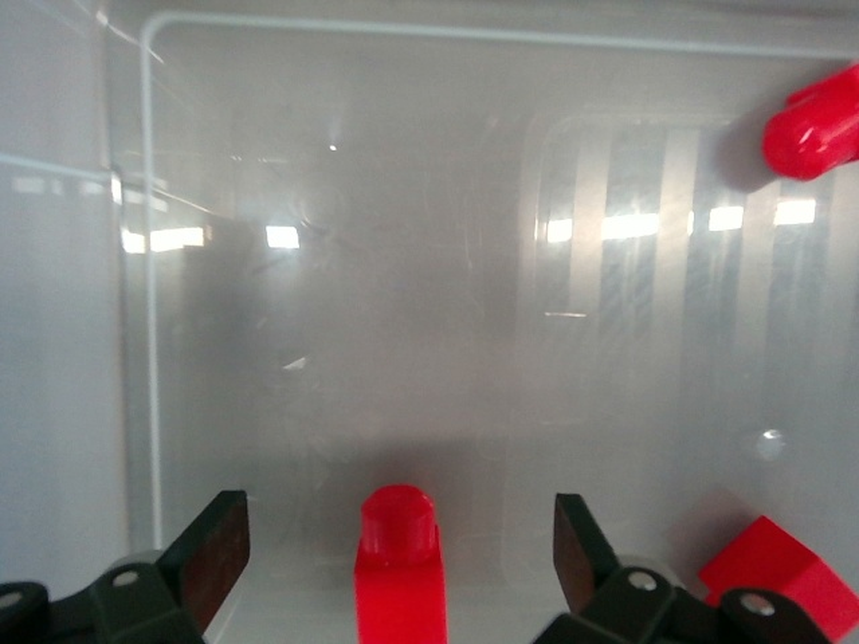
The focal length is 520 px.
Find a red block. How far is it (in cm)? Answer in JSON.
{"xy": [400, 564], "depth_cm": 17.8}
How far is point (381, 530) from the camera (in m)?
0.18
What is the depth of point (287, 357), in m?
0.20
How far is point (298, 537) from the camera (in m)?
0.21
